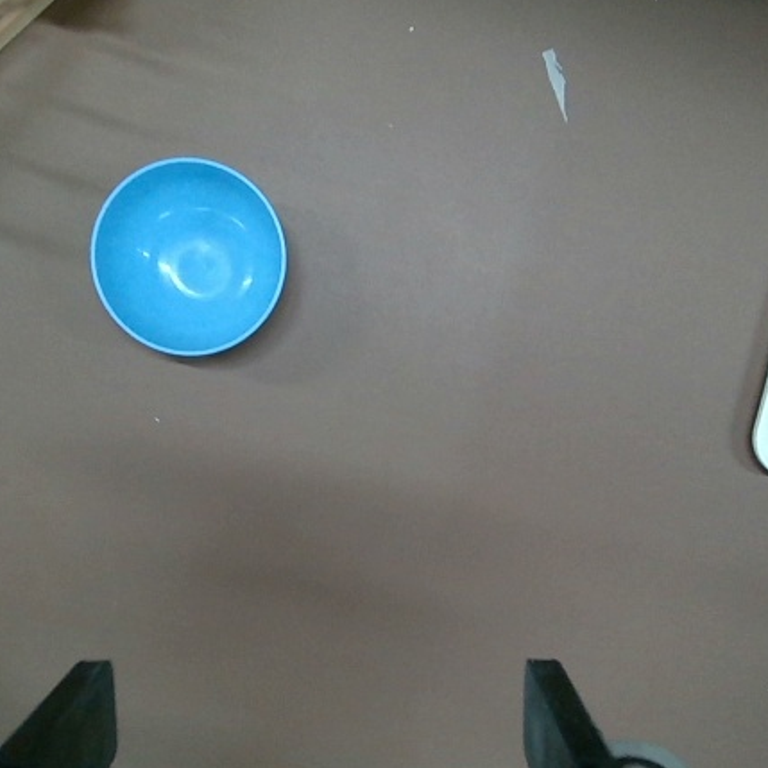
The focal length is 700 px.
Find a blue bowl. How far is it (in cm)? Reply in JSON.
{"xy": [187, 251], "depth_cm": 51.3}
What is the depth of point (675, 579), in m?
0.56
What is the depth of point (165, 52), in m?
0.51
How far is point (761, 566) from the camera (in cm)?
56.2
